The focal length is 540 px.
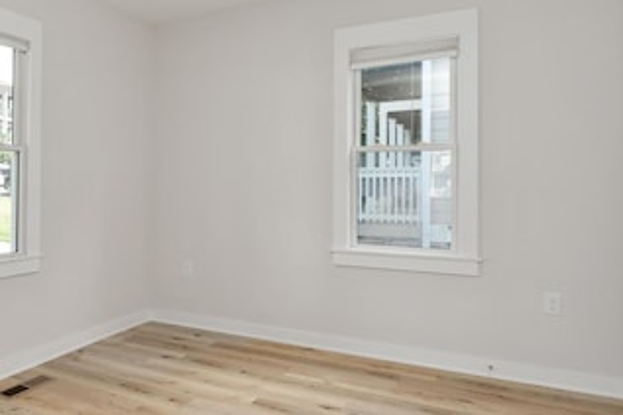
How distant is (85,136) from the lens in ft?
12.2

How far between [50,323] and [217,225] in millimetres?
1510

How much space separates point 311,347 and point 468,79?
6.85 ft

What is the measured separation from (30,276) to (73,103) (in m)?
1.26

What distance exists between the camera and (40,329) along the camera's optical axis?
11.0ft

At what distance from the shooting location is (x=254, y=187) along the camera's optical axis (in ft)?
13.9

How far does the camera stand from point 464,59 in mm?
3701

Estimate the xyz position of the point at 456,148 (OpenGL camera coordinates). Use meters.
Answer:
(0.87, 0.38, -3.76)

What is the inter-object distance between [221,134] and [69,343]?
1.97 m

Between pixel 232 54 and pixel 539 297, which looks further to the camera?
pixel 232 54

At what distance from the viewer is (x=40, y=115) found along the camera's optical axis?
329 cm

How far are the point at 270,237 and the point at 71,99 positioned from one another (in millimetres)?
1799

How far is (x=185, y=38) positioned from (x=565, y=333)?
3.38 m

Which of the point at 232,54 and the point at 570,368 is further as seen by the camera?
the point at 232,54

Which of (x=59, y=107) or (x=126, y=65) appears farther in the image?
(x=126, y=65)

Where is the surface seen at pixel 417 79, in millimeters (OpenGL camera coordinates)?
(664, 867, -3902)

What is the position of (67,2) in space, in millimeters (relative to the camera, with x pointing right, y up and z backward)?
(-1714, 1448, -3521)

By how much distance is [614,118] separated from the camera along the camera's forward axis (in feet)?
11.4

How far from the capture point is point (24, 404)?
2.66 metres

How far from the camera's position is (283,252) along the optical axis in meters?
4.17

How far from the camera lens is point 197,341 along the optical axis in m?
4.02
